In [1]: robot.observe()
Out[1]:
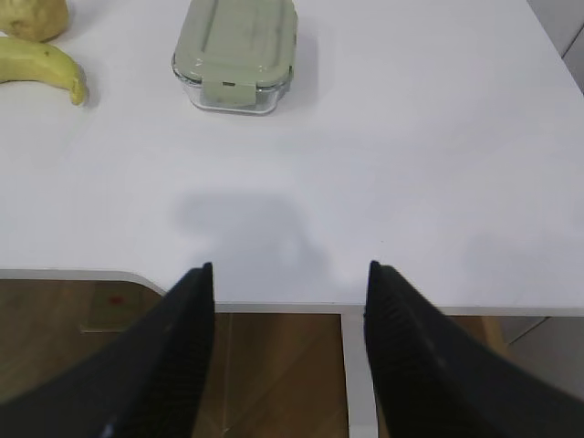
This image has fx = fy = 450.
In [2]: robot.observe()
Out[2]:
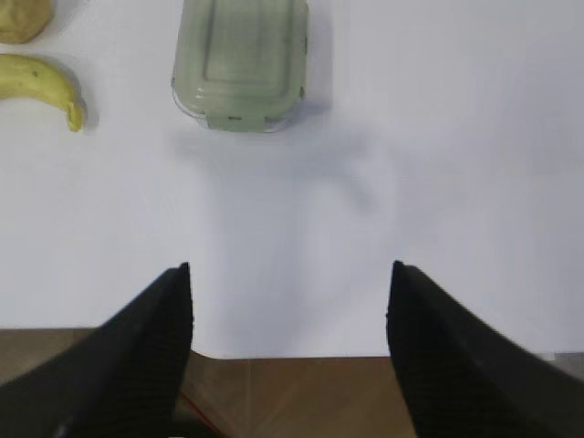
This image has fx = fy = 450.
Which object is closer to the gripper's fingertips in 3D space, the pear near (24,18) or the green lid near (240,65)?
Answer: The green lid
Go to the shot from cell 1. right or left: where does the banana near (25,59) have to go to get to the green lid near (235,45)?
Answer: Right
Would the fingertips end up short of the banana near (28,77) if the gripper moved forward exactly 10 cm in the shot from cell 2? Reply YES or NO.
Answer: YES
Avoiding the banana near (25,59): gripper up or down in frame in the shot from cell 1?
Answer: Down
